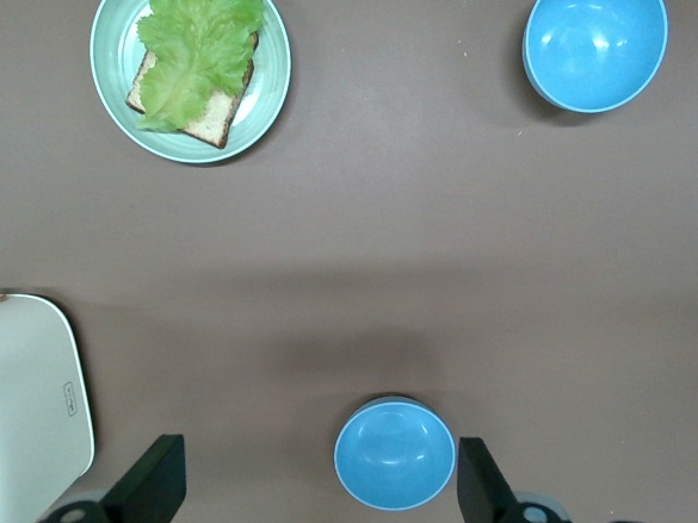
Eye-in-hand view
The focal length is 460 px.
Input: For my depth test, please say which of the spot at (127, 19) and the spot at (616, 404) is the farther object.
Output: spot at (616, 404)
Input: Which is the more faraway one, the spot at (622, 433) or the spot at (55, 32)?
Output: spot at (622, 433)
Input: Distance, the spot at (622, 433) to the spot at (493, 103)? Measure in inches. Digits only.
Output: 16.9
Input: Is the spot at (24, 151) out past 40 inches from the camera? Write 1 for yes and 0 for no.
Output: 0
Input: Report the point-to-point distance between the spot at (55, 32) and the spot at (390, 483). Measure in inches. Digits only.
Output: 24.2
Input: the depth at the spot at (390, 483)? Measure in inches. Digits only.
Output: 21.3
Input: Give the depth of the spot at (493, 103) relative to the camera. Measure in inches. Digits only.
Output: 19.4
Input: I'd like to know the distance between the spot at (616, 404) and the spot at (127, 19). Measure in inches. Digits only.
Output: 27.4
